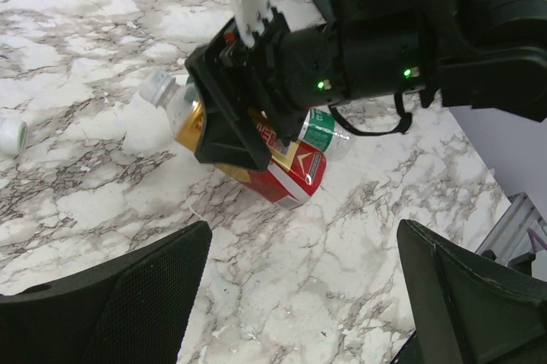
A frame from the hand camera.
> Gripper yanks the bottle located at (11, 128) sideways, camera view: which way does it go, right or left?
Right.
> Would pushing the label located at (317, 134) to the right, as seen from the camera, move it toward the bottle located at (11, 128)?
No.
